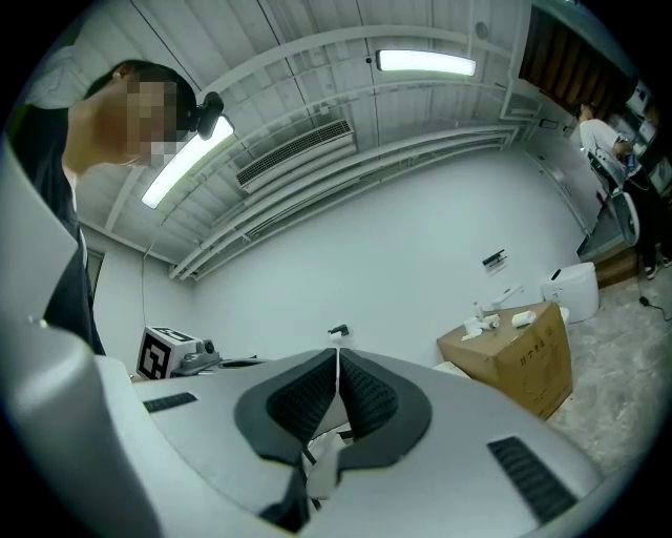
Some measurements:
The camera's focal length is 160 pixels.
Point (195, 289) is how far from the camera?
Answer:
2.17 m.
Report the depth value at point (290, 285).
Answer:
1.74 m.
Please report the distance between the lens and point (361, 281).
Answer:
1.56 m.
